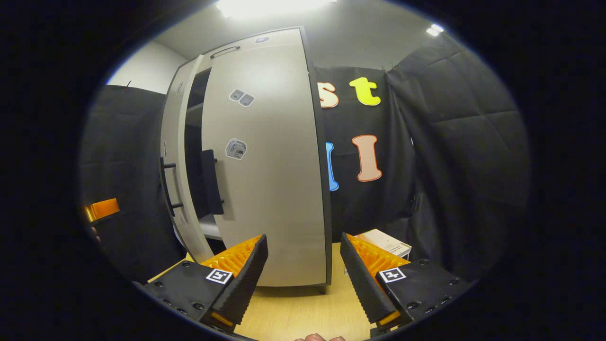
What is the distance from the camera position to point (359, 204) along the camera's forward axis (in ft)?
2.76

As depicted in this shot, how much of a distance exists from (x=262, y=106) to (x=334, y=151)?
0.61m

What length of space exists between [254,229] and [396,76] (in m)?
1.25

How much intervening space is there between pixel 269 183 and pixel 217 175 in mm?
106

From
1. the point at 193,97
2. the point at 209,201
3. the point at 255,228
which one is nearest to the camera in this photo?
the point at 209,201

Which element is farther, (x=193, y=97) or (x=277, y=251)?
(x=193, y=97)

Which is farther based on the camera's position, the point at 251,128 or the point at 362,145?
the point at 362,145

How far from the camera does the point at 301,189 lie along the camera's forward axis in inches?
10.93

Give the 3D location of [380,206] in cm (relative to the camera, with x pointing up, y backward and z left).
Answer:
(-23.5, -85.3, -49.5)

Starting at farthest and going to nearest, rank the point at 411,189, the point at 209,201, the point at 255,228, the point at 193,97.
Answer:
the point at 411,189 → the point at 193,97 → the point at 255,228 → the point at 209,201

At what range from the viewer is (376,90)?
32.26 inches

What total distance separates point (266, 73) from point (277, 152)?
0.663ft

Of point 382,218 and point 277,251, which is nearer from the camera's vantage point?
point 277,251

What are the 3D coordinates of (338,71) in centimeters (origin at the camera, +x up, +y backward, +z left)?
(85.9, -83.4, -26.0)

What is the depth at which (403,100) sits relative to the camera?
2.344 ft

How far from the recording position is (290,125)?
26.3cm

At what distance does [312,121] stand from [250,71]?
0.644ft

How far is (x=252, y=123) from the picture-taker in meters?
0.25

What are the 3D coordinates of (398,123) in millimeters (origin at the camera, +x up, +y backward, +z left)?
(384, -809, -644)

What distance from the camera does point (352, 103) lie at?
820 mm

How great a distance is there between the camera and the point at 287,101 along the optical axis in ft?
0.84

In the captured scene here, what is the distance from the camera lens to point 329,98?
804 mm

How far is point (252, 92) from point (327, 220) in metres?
0.33
